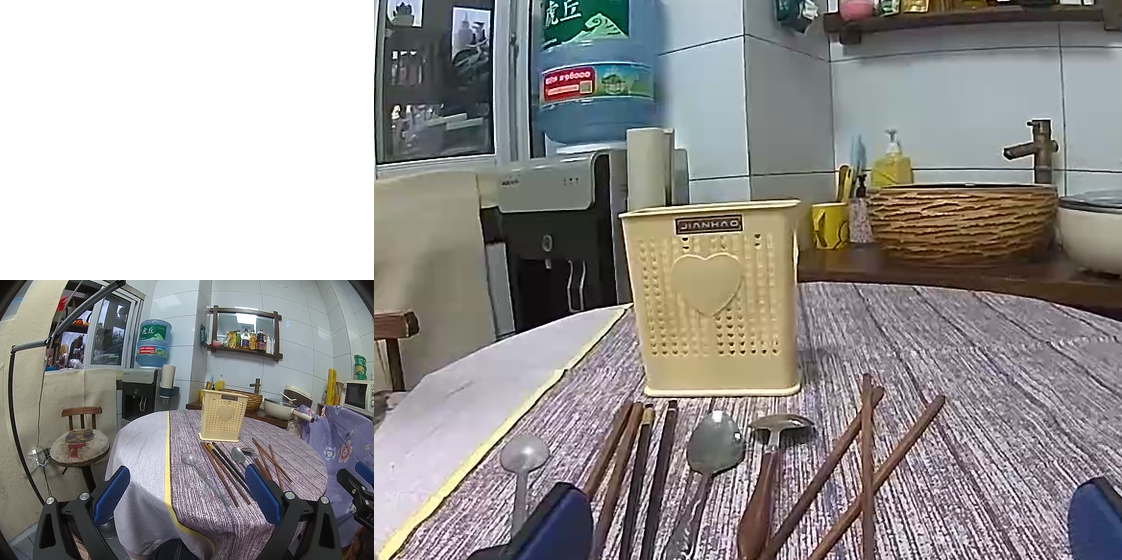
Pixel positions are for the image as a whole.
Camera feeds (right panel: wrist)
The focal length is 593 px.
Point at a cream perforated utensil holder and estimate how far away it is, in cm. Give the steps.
Pixel: (718, 297)
Opposite edges: (632, 298), (795, 298)
Apparent span = 795 - 632 = 163 px
True span ≈ 13.2 cm
Depth = focal length × true span / apparent span = 593 × 13.2 / 163 = 48.0 cm
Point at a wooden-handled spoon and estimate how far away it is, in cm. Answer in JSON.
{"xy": [767, 475], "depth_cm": 32.4}
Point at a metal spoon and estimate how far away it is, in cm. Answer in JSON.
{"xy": [705, 484], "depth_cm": 33.0}
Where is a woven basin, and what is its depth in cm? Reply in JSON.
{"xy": [963, 221], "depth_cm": 97.8}
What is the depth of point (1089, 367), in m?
0.505
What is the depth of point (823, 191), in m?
1.451
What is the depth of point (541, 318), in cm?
117.0
